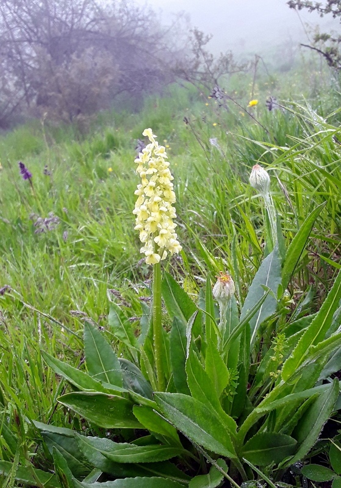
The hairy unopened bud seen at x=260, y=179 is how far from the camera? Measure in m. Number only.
0.477
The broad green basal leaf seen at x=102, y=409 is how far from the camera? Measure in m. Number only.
0.396
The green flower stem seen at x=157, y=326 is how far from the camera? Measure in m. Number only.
0.395
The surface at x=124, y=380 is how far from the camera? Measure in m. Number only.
0.451
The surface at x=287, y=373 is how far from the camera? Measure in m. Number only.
0.355
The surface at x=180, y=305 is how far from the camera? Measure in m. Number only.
0.457
